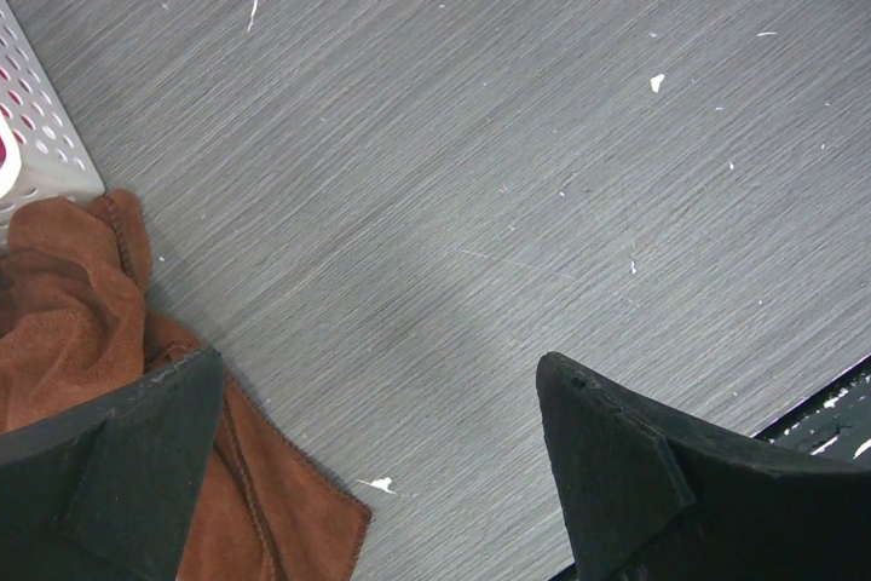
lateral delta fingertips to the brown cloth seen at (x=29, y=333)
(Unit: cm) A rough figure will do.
17 centimeters left
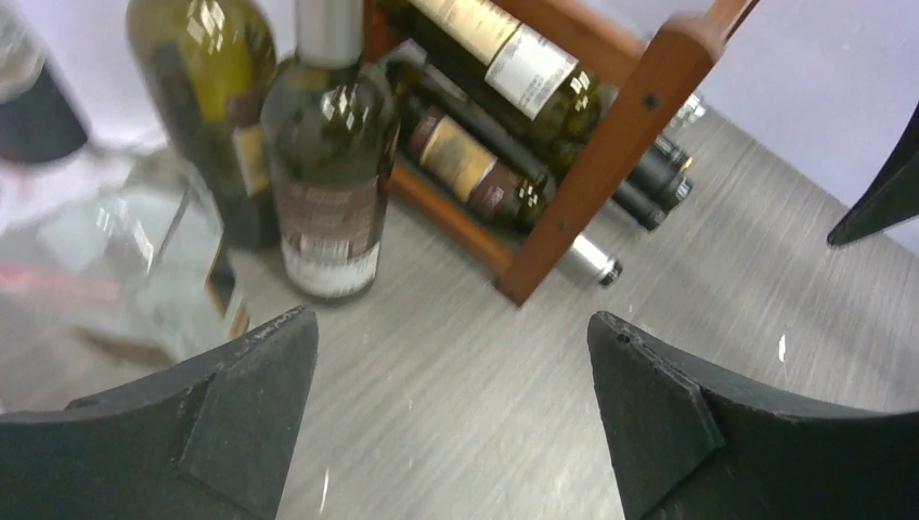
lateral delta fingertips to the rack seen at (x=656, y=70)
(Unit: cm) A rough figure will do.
10 centimeters right
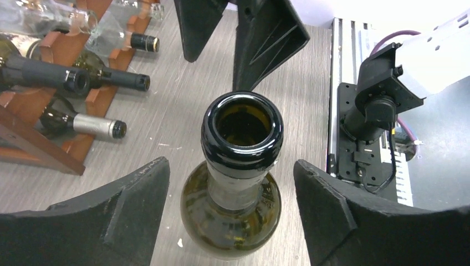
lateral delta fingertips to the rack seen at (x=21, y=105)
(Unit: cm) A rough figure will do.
22 centimeters left
